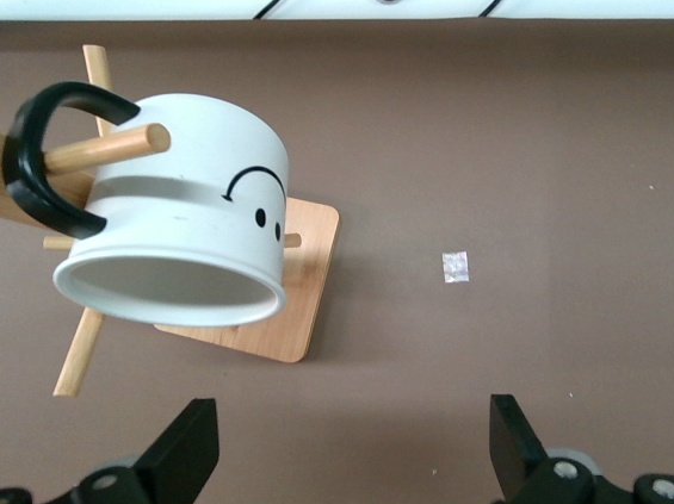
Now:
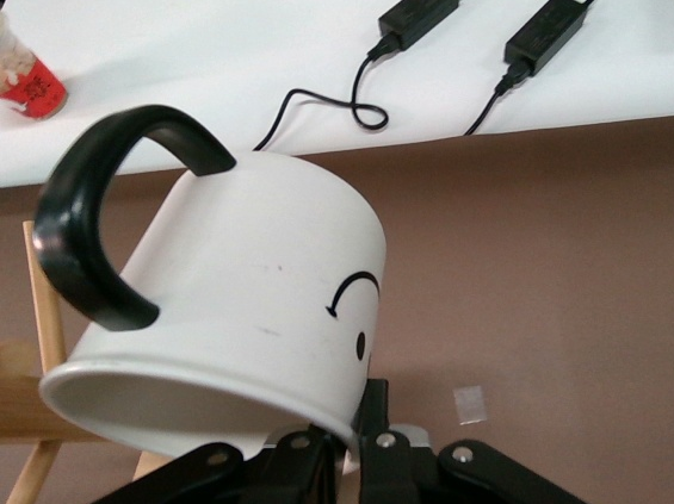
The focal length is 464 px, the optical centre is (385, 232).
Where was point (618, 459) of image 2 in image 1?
[574, 319]
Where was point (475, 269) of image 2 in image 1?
[474, 150]
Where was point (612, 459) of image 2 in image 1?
[569, 319]
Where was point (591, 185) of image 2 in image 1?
[594, 80]
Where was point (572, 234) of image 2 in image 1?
[568, 125]
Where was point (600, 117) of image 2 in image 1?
[615, 12]
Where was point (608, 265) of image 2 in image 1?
[596, 157]
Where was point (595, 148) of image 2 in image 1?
[605, 44]
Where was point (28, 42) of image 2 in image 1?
out of view
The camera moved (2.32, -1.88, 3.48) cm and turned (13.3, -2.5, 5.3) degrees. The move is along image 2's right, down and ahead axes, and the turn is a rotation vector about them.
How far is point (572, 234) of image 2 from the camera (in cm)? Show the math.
In image 1: (568, 125)
Lens distortion: small
Without the rotation = (568, 125) rotated by (-13.3, 2.5, -5.3) degrees = (580, 216)
Parallax in y = 216 - 234 = -18 px
Pixels from centre = 216 - 232 = -16 px
Depth = (focal length * move down - pixels from centre * move ahead) / parallax = (464 * (-1.88) - (-16) * 3.48) / (-18) = (-872.32 - (-55.68)) / (-18) = -816.64 / (-18) = 45.4 cm
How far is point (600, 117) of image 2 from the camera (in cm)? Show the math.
In image 1: (615, 12)
Lens distortion: small
Without the rotation = (615, 12) rotated by (-13.3, 2.5, -5.3) degrees = (605, 110)
Parallax in y = 110 - 117 = -7 px, too small to triangulate
Estimated depth: about 52.4 cm
